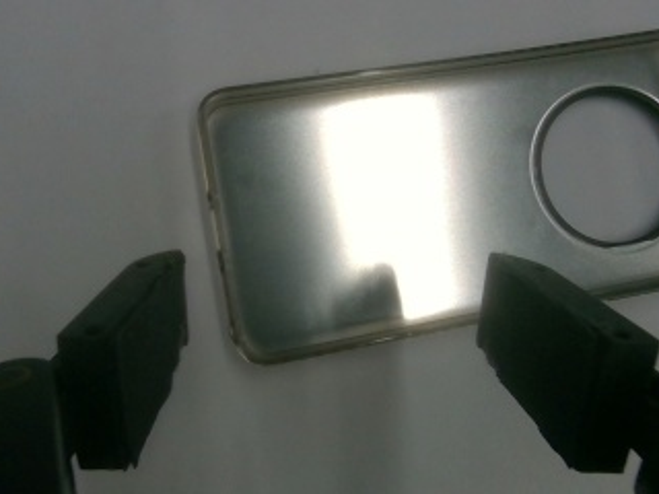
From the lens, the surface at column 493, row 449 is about 144 millimetres away.
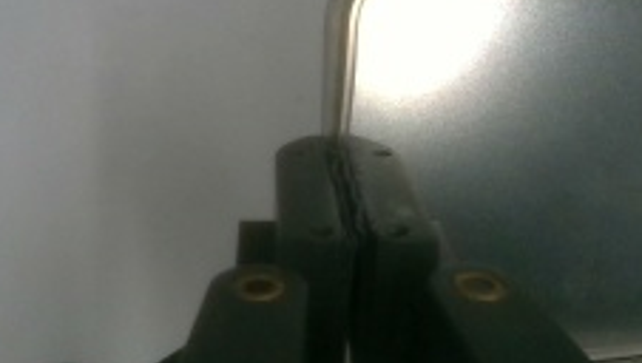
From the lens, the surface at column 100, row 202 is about 168 millimetres away.
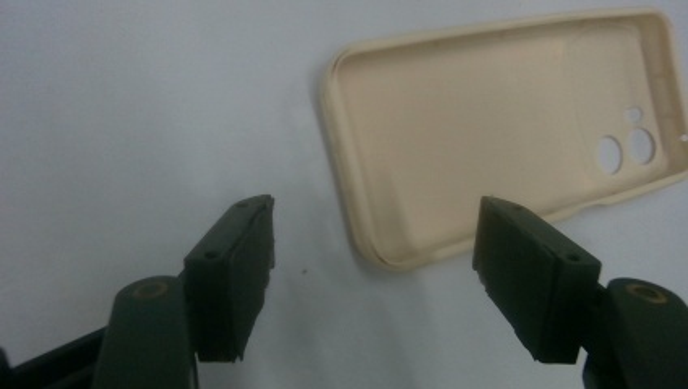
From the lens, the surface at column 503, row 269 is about 84 millimetres away.
